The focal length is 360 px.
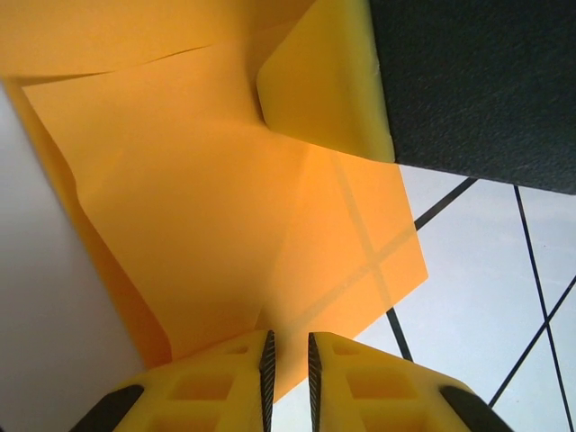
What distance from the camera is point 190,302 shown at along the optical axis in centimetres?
8.6

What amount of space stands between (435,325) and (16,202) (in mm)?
139

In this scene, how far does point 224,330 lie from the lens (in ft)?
0.30

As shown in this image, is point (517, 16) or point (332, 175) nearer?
point (517, 16)

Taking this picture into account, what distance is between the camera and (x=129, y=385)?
0.06 m

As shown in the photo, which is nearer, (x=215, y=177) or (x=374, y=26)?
(x=374, y=26)

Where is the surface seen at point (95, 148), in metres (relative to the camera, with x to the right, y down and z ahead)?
(-0.040, -0.015, 0.074)

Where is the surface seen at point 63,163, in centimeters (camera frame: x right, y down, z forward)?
(-4.5, -1.1, 7.1)

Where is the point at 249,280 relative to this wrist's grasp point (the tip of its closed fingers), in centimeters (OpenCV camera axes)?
(-1.1, -1.8, 0.1)

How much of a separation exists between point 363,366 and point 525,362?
0.16 metres

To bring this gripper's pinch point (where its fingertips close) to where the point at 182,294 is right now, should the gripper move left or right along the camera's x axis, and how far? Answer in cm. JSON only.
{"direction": "left", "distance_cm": 2.6}

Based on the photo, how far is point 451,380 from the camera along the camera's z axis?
6.5 cm

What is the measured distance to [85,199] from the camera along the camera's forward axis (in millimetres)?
73

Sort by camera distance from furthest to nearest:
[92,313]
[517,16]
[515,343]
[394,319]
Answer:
1. [515,343]
2. [394,319]
3. [92,313]
4. [517,16]

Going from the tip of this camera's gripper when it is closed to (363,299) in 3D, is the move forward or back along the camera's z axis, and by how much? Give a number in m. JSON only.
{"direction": "forward", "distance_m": 0.023}

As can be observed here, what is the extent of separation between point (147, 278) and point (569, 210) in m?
0.23

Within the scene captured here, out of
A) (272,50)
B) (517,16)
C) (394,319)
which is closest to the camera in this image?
(517,16)

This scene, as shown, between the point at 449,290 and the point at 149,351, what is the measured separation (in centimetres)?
11.6

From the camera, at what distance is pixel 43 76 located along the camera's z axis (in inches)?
2.72

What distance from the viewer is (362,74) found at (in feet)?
0.21

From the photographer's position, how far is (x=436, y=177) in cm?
13.7

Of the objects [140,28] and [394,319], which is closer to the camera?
[140,28]

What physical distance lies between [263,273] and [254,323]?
1.4cm

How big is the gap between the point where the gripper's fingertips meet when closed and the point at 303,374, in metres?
0.02

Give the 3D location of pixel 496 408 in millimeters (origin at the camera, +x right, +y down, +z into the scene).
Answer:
(99, 90, 166)

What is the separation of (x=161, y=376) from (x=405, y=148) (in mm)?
62

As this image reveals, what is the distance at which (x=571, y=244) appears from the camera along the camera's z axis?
0.21m
